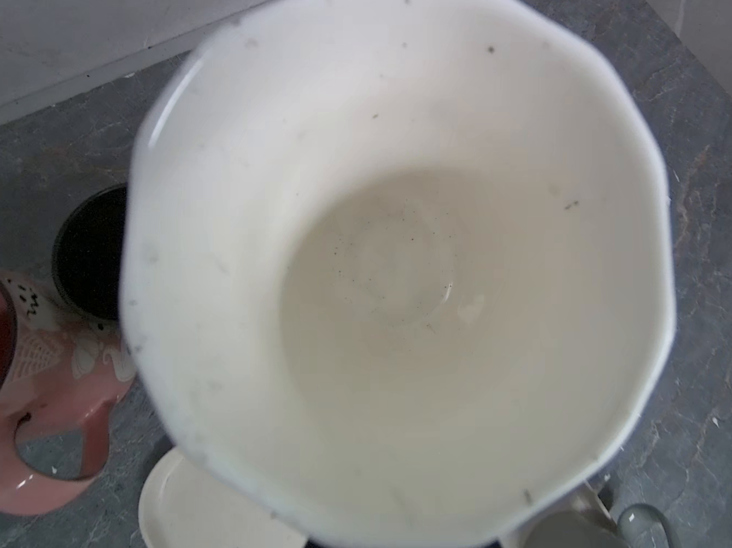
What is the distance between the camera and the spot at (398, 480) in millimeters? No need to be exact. 69 millimeters.
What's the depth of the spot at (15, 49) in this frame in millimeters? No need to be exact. 326 millimeters.
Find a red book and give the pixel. I don't see a red book.
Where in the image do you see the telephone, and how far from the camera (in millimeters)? The camera can't see the telephone from here.
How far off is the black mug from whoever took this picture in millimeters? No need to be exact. 240 millimeters.
